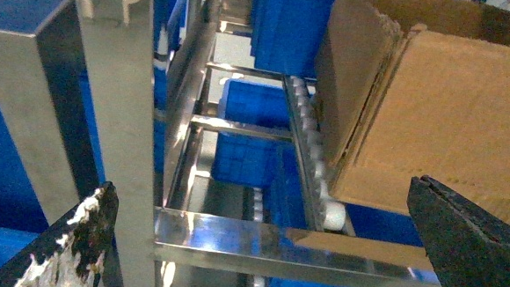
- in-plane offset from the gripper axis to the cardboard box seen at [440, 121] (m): 0.18 right / 0.11 down
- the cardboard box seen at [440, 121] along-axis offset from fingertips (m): 0.20
